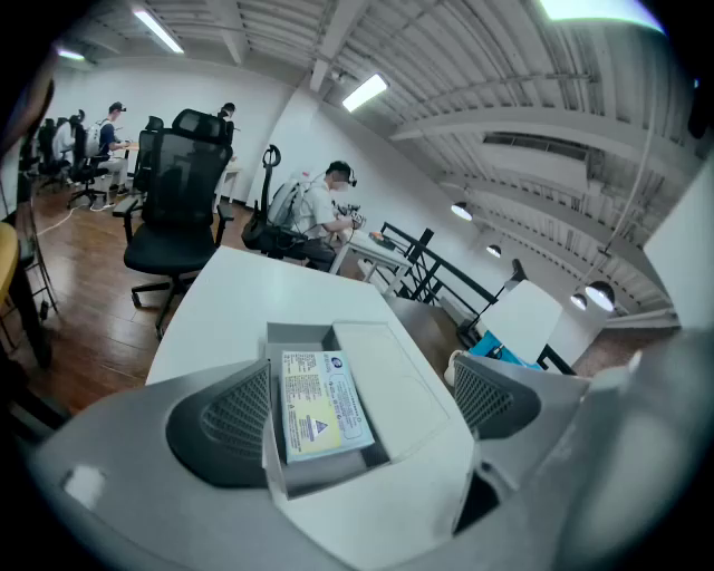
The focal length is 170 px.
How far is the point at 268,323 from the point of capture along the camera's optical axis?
10.02 inches

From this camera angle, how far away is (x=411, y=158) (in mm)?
3553

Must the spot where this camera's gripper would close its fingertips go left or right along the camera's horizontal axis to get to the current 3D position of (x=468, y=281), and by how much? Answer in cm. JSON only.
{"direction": "right", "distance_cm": 124.6}

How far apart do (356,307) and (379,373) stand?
30.4 centimetres

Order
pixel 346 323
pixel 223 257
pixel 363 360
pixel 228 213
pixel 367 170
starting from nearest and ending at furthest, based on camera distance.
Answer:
pixel 363 360, pixel 346 323, pixel 223 257, pixel 228 213, pixel 367 170

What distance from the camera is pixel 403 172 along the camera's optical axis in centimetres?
371.5

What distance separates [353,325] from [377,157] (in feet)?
14.252

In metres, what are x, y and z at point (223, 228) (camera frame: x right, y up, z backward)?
(-0.868, 0.361, -0.878)

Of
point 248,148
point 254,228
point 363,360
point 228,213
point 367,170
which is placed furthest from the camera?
point 367,170

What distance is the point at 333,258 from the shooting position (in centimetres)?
160.4

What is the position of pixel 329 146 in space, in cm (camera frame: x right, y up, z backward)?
(-62.7, 292.1, -295.1)

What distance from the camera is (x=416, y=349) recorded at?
0.529 m

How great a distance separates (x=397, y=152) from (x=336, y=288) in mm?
4377

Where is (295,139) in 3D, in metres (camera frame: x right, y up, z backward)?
(-1.279, 2.886, -2.624)

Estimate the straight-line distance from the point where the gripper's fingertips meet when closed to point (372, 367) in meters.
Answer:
0.180

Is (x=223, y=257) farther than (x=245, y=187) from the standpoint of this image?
No

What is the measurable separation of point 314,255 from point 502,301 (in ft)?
4.667

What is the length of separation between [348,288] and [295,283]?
0.219m

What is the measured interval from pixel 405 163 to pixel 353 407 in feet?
15.840

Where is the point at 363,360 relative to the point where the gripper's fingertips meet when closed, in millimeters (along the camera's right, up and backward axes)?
(-1, -77, -162)

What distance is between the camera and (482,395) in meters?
0.067

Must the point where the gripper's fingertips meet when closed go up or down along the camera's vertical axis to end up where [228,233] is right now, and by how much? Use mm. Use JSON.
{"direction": "up", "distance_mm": 780}

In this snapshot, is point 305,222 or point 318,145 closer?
point 305,222

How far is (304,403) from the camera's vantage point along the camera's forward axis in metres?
0.171

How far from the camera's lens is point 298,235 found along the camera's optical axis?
133.0 cm

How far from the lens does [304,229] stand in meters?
1.364
